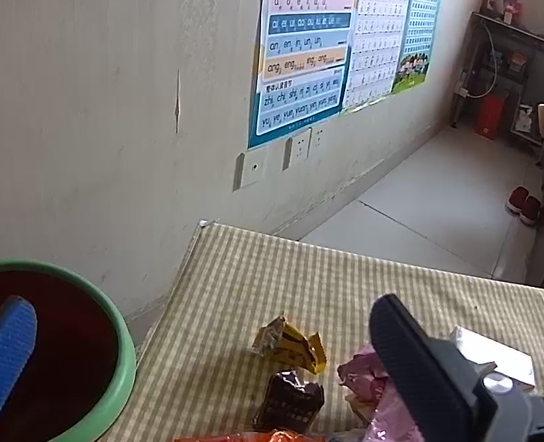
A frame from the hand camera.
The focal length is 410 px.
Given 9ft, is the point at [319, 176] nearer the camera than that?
Yes.
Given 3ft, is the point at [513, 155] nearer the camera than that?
No.
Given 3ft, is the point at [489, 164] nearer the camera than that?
No.
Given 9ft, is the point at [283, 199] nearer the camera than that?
Yes.
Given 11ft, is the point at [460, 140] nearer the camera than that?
Yes.
